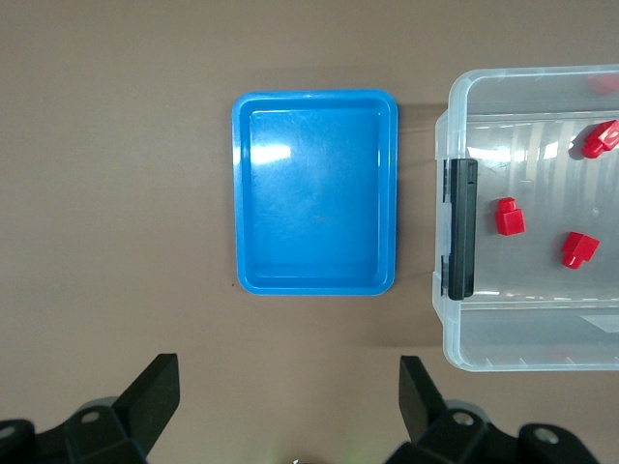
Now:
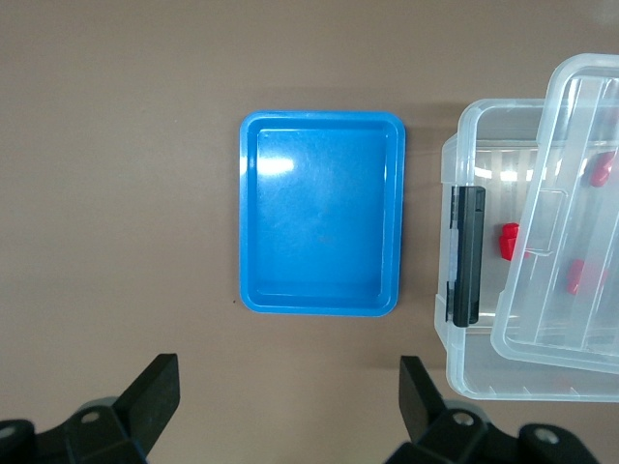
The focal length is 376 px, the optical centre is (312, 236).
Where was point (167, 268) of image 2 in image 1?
[165, 253]
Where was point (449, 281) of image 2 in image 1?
[443, 255]
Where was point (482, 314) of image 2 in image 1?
[479, 290]
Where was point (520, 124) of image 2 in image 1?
[513, 95]
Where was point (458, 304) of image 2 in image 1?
[453, 278]
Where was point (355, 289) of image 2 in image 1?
[352, 269]
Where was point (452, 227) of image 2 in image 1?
[445, 201]
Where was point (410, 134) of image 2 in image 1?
[403, 111]
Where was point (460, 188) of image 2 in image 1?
[452, 161]
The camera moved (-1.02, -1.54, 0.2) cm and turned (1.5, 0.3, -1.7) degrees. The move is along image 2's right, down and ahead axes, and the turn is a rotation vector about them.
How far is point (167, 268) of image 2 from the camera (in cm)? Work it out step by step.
In image 1: (165, 253)
Lens distortion: small
Corrected for the turn = (165, 253) rotated by (-1.5, -0.3, 1.7) degrees = (162, 259)
Shift in y = 259 - 268 = -9 px, too small to triangulate
Depth ≈ 66.5 cm
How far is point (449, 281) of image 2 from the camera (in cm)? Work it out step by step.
In image 1: (443, 255)
Lens distortion: small
Corrected for the turn = (443, 255) rotated by (-1.5, -0.3, 1.7) degrees = (440, 269)
Shift in y = 269 - 281 = -12 px
Pixels from centre = 269 - 236 = 33 px
Depth = (focal length · move down - pixels from centre · move ahead) / shift = (376 · (-1.54) - 33 · 0.2) / (-12) = (-579.04 - 6.6) / (-12) = -585.64 / (-12) = 48.8 cm
